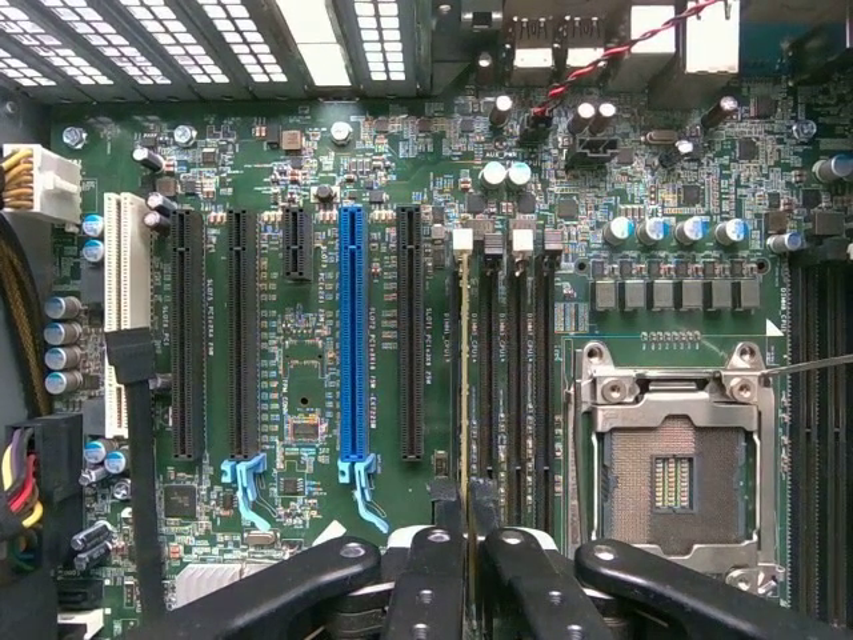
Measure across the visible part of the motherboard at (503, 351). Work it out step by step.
Physical size ≈ 26.8 cm
Edges: (64, 373), (789, 338)
Size in the image = √((789 − 64)² + (373 − 338)²) = 726 px
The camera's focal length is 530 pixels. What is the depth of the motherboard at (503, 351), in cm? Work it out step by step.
Distance from the camera = focal length × physical size / size in the image = 530 × 26.8 / 726 = 19.6 cm
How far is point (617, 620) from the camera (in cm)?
9.7
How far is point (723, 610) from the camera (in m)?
0.084
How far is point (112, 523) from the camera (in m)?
0.197
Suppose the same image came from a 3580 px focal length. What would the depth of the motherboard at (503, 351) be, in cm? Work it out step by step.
Distance from the camera = focal length × physical size / size in the image = 3580 × 26.8 / 726 = 132.2 cm
